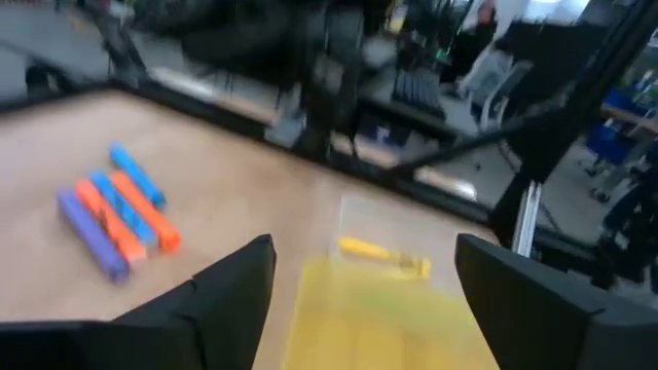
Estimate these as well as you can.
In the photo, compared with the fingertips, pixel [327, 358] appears lower.
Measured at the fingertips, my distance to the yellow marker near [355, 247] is 32.6 centimeters.
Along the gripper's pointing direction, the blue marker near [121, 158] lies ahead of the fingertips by 29.6 centimeters.
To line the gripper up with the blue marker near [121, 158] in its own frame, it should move 26.9 centimeters left and 4.9 centimeters down.
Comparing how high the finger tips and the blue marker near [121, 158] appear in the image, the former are lower.
